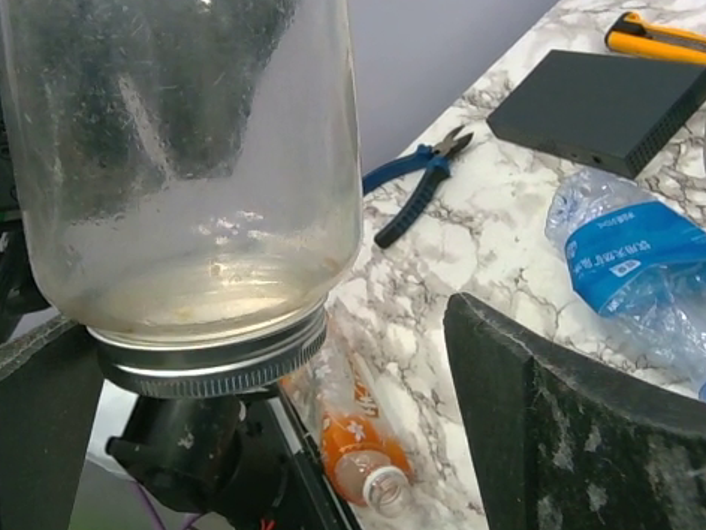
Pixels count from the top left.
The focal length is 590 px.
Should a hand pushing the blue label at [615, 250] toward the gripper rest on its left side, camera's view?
no

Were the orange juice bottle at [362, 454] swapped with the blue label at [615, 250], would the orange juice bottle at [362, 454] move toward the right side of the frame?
yes

